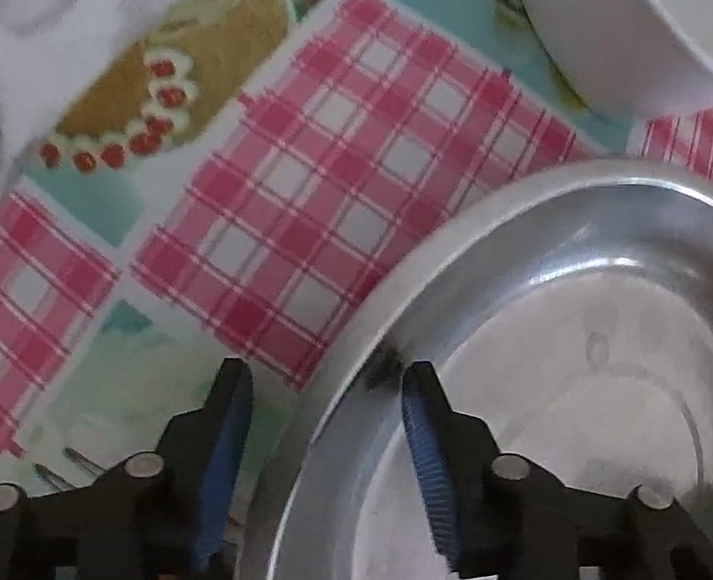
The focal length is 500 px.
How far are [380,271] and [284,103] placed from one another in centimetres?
5.8

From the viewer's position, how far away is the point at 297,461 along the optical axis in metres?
0.096

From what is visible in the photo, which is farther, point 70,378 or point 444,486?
point 70,378

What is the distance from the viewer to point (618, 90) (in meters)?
0.142

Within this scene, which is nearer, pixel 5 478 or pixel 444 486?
pixel 444 486

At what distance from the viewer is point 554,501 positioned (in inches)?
2.83

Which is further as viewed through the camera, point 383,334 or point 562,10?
point 562,10

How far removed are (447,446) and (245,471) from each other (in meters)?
0.063

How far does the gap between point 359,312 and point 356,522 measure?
6.3cm

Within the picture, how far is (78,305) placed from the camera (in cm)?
12.3

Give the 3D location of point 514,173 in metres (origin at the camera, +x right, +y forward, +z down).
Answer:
(0.052, 0.153, -0.037)

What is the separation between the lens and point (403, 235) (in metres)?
0.143

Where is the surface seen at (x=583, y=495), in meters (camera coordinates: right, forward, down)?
(0.041, 0.077, 0.038)

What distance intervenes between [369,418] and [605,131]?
135mm

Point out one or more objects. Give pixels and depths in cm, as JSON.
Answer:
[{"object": "checked tablecloth", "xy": [355, 175], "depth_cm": 14.3}]

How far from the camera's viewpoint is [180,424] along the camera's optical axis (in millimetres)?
92

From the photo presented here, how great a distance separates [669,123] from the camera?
0.173 meters

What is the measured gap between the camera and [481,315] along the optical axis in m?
0.141
